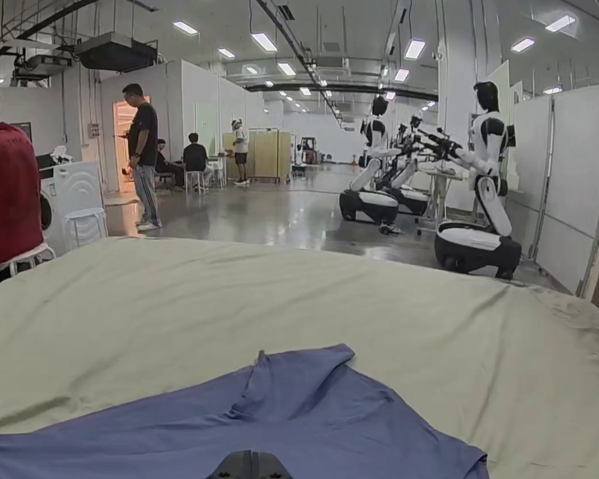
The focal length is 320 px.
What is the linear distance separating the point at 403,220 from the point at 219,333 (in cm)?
426.1

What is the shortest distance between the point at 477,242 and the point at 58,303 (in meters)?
2.61

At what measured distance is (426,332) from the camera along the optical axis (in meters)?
0.61

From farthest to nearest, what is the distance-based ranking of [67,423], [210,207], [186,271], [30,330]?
1. [210,207]
2. [186,271]
3. [30,330]
4. [67,423]

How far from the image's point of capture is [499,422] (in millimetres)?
366

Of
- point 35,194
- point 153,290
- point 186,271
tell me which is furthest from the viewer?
point 35,194

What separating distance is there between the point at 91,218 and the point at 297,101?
668.2 centimetres

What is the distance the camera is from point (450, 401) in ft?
1.35

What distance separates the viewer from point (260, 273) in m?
0.87

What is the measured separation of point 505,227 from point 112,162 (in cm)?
799.7

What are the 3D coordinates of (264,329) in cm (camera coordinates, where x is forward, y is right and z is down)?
(57.8, -6.3, 16.5)

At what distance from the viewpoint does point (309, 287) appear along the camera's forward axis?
79.4 centimetres

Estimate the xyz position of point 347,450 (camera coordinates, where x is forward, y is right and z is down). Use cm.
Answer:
(31.7, 6.4, 23.6)

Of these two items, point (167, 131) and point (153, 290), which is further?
point (167, 131)

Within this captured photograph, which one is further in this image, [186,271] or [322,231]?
[322,231]

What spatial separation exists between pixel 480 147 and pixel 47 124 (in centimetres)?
814.2

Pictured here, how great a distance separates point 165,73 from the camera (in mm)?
6576

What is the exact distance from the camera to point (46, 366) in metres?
0.40

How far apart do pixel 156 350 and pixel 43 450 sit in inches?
10.12

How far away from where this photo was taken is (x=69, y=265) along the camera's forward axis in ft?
2.98

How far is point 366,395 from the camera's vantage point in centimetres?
40.9

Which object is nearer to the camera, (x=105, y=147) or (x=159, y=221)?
(x=159, y=221)

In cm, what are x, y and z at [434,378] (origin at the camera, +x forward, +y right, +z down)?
(46.7, 22.6, 20.9)
